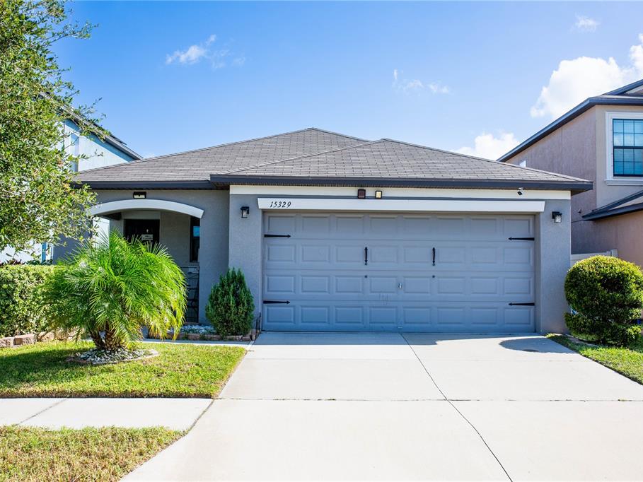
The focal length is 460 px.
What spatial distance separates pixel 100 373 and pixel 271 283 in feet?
13.3

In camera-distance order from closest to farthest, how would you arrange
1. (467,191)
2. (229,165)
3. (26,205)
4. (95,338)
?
(26,205), (95,338), (467,191), (229,165)

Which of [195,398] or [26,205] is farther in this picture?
[195,398]

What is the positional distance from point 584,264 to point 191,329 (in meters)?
7.52

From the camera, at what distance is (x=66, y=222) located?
16.5 feet

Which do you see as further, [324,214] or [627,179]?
[627,179]

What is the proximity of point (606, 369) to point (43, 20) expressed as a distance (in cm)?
833

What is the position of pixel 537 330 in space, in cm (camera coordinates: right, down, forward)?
(445, 184, 929)

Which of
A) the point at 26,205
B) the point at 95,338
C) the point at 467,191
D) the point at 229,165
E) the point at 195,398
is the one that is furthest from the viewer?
the point at 229,165

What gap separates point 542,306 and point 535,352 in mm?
1873

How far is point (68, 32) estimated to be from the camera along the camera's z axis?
506 cm

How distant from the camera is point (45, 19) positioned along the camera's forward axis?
4808 millimetres

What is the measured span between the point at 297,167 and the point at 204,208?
7.15ft

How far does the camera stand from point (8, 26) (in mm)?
4489

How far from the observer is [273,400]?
5.23m

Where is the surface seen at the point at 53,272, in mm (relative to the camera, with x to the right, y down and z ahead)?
(-3820, 448, 6636)

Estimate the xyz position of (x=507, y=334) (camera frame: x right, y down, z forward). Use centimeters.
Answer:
(380, 191, 921)

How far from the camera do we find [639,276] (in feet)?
26.1

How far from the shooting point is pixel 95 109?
18.2ft

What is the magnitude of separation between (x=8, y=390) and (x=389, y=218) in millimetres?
6917

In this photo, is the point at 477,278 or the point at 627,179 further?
the point at 627,179

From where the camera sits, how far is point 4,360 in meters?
6.58

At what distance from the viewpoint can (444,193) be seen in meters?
9.30
